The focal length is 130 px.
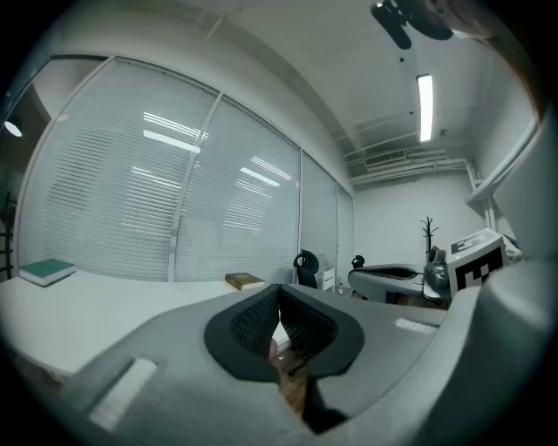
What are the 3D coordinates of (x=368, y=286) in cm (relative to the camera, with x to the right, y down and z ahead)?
(10.9, 7.9, 13.4)

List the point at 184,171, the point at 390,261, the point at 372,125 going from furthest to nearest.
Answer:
the point at 390,261, the point at 372,125, the point at 184,171

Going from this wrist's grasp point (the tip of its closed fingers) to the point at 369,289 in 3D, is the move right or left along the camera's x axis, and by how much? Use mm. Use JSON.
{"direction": "right", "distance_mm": 101}

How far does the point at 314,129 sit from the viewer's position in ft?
6.75

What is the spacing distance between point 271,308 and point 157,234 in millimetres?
830

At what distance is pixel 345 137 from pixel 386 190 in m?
1.75

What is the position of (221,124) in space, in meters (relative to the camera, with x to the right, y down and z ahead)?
(-0.474, -0.802, 0.880)

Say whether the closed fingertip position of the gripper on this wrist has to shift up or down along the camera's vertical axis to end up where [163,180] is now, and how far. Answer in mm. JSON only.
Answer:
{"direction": "up", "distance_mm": 297}

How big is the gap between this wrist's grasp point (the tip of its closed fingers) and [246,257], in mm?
925

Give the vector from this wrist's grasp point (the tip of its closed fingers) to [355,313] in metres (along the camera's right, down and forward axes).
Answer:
(0.035, -0.002, -0.050)

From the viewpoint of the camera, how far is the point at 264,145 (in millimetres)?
1194

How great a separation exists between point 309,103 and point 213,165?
2473mm

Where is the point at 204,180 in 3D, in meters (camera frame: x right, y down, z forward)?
(-0.505, -0.276, 0.791)

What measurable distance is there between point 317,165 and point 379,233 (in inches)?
94.03

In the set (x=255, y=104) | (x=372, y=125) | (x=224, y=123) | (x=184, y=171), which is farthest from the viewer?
(x=372, y=125)

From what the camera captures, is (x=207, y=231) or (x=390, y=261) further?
(x=390, y=261)

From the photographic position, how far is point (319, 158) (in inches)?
79.21

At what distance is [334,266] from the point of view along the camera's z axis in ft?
6.83

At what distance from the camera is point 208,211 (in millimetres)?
803

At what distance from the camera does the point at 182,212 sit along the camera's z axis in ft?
2.25

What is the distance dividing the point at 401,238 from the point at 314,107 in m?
3.49

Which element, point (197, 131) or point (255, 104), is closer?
point (197, 131)

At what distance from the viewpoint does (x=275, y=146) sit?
4.286 feet

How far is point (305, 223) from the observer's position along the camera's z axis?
5.089 ft

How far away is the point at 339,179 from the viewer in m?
2.60

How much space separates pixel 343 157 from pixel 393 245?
2.56m

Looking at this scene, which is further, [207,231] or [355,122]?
[355,122]
